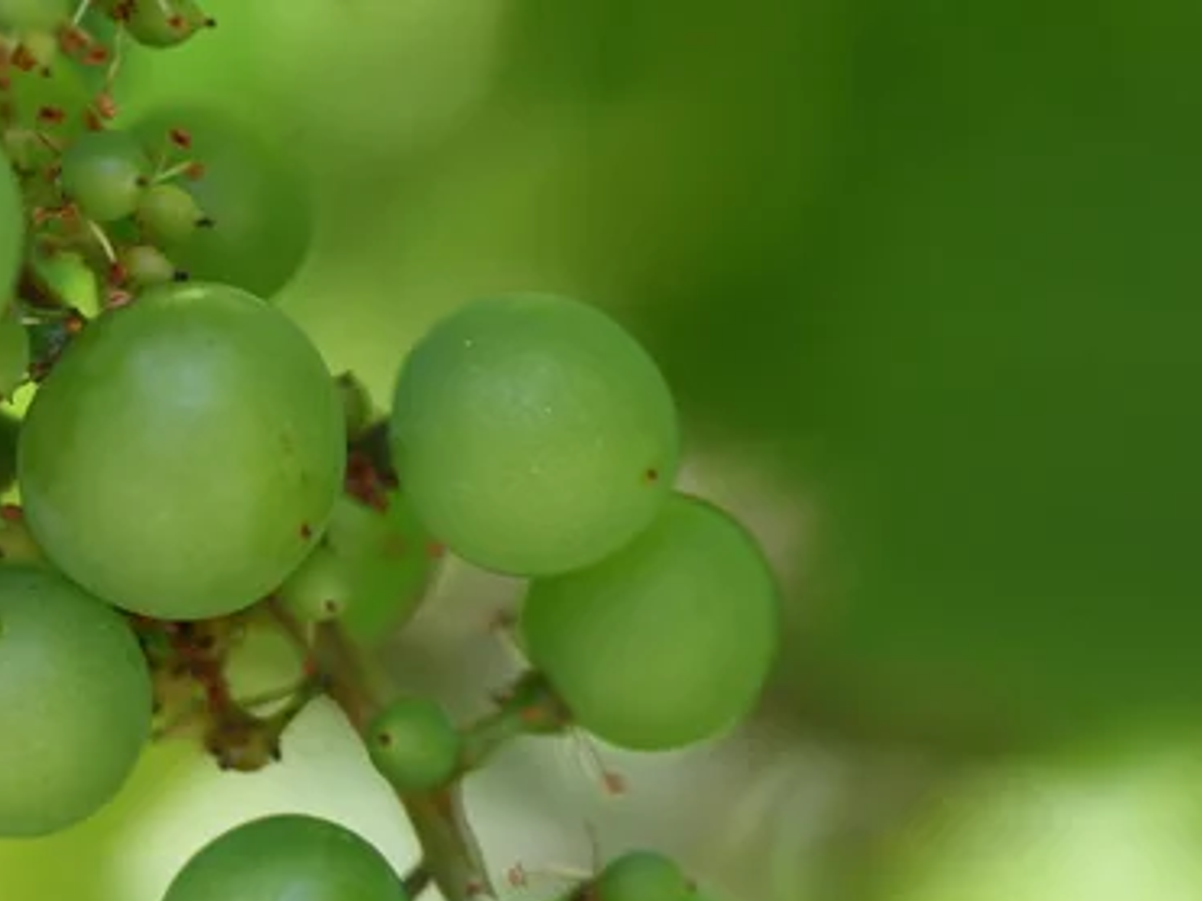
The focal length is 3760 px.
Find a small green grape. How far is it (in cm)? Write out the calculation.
Position in the image: (183, 452)
Endpoints: (92, 591), (280, 312)
Size in the image = sqrt((280 - 92)^2 + (591 - 312)^2) = 336 px
Physical size ≈ 1.1 cm
Depth = focal length * physical size / size in the image = 3760 * 1.1 / 336 = 12.3 cm
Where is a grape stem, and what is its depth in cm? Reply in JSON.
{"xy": [419, 808], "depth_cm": 14.4}
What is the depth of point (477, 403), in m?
0.135
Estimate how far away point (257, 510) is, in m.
0.126
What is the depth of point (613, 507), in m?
0.137
